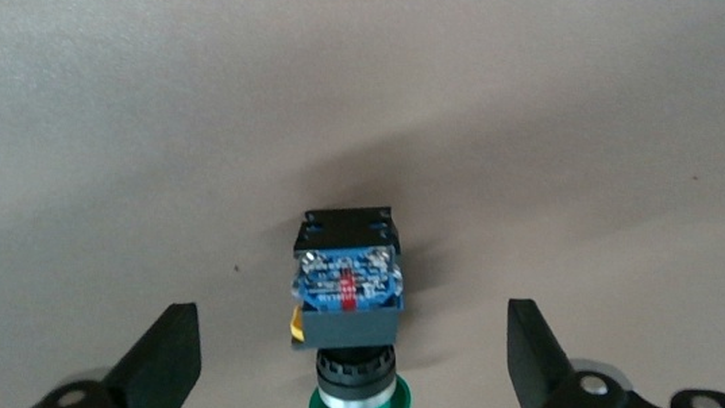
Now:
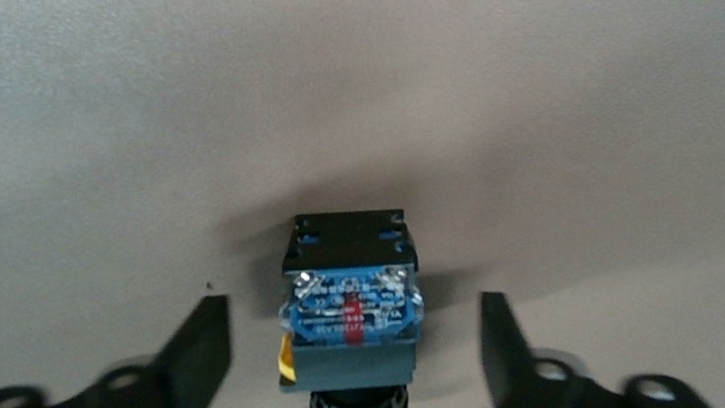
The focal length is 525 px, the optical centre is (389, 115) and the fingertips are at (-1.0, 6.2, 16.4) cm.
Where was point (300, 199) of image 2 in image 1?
[309, 197]
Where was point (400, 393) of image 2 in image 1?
[388, 352]
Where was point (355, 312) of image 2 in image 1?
[349, 284]
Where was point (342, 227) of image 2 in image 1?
[340, 220]
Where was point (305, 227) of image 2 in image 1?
[311, 220]
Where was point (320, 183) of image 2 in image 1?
[325, 184]
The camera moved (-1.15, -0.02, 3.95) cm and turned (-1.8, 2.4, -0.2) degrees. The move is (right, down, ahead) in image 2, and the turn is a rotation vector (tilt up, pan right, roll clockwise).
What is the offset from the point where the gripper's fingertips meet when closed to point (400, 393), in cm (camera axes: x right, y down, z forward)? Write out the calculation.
Same point in image 1: (388, 352)
Lens distortion: small
Without the rotation = (388, 352) rotated by (1.8, -2.4, 0.2) degrees = (365, 333)
Disparity in y = 333 − 393 = -60 px
Pixels from centre = 333 − 115 = 218 px
Depth = (focal length × move down − pixels from centre × move ahead) / disparity = (525 × (-0.02) − 218 × 3.95) / (-60) = (-10.5 − 861.1) / (-60) = -871.6 / (-60) = 14.5 cm
Right of the camera = (x − centre x) × depth / focal length = (400 − 389) × 14.5 / 525 = 0.3 cm
Down from the camera = (y − centre y) × depth / focal length = (393 − 115) × 14.5 / 525 = 7.7 cm
Offset = (right, down, depth) − fingertips = (0.3, 7.7, 14.5) − (-1.0, 6.2, 16.4) = (1.3, 1.5, -1.9) cm
Would closing now pinch that exact spot? maybe
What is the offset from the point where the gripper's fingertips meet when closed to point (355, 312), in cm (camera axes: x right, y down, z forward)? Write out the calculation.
Same point in image 1: (349, 284)
Lens distortion: small
Without the rotation = (349, 284) rotated by (1.8, -2.4, 0.2) degrees = (327, 266)
Disparity in y = 266 − 312 = -46 px
Pixels from centre = 266 − 115 = 151 px
Depth = (focal length × move down − pixels from centre × move ahead) / disparity = (525 × (-0.02) − 151 × 3.95) / (-46) = (-10.5 − 596.45) / (-46) = -606.95 / (-46) = 13.2 cm
Right of the camera = (x − centre x) × depth / focal length = (355 − 389) × 13.2 / 525 = -0.9 cm
Down from the camera = (y − centre y) × depth / focal length = (312 − 115) × 13.2 / 525 = 5.0 cm
Offset = (right, down, depth) − fingertips = (-0.9, 5.0, 13.2) − (-1.0, 6.2, 16.4) = (0.1, -1.2, -3.2) cm
Would closing now pinch that exact spot? maybe
